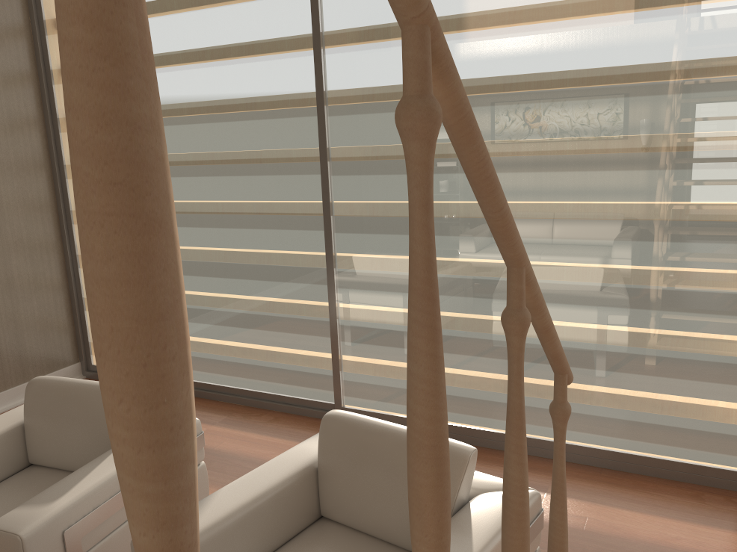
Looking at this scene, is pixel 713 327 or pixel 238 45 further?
pixel 238 45

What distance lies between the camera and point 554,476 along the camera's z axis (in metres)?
1.62

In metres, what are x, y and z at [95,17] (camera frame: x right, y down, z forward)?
(-0.13, -0.12, 0.32)

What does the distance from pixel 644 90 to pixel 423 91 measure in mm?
2544

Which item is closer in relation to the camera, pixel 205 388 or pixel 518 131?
pixel 518 131

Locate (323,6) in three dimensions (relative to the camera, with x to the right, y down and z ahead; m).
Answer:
(-0.24, -1.41, 3.48)

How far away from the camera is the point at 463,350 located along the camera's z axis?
3.53 metres

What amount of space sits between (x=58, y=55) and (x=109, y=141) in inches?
187

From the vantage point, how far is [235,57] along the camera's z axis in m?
3.82

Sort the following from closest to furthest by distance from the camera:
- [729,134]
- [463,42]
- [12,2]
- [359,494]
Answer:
[359,494] < [729,134] < [463,42] < [12,2]

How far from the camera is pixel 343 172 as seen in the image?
3.63 m

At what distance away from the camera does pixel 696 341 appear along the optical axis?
9.85 ft

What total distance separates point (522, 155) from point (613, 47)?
60 cm

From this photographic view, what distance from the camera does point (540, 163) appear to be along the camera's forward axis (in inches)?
124

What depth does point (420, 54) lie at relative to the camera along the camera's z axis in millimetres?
690

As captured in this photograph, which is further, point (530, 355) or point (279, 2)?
point (279, 2)

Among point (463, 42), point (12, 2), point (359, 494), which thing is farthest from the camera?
point (12, 2)

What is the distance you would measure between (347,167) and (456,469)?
2.03 meters

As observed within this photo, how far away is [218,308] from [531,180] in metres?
2.16

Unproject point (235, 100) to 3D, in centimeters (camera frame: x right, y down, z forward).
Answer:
(-78, -103, 388)

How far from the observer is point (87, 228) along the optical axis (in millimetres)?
342

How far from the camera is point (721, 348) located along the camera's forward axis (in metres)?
2.96

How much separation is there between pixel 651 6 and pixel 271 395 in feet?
9.76
